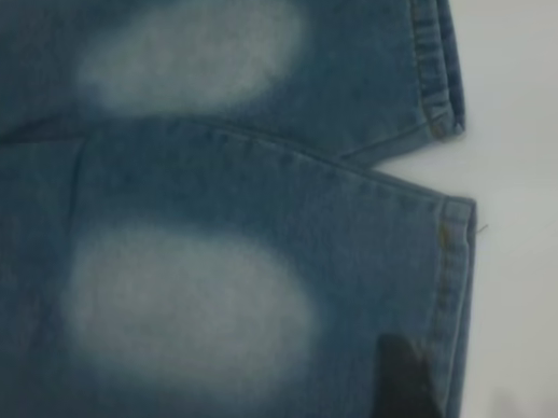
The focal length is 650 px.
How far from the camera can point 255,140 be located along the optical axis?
40.5cm

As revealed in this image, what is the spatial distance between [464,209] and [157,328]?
0.192m

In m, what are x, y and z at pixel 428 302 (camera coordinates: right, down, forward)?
(0.082, 0.051, 0.360)

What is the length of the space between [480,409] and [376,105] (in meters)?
0.184

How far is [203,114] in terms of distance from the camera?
0.429 m

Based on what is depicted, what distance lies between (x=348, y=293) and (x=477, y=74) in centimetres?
15.5

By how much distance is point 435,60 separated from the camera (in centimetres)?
40.3

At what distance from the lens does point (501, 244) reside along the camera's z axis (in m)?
0.364

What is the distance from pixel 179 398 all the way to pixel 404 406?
0.301 m

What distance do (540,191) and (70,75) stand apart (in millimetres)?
321

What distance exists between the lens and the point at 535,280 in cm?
35.3

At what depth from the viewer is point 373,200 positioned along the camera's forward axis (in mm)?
384

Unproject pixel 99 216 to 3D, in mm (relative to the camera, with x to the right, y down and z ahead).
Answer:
(-115, 4, 422)

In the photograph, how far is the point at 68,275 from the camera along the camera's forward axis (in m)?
0.417

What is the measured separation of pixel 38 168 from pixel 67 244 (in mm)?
60

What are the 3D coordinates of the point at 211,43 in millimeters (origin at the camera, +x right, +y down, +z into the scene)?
(-46, -113, 446)

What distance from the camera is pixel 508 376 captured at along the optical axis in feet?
1.125

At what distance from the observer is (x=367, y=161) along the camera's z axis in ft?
1.289
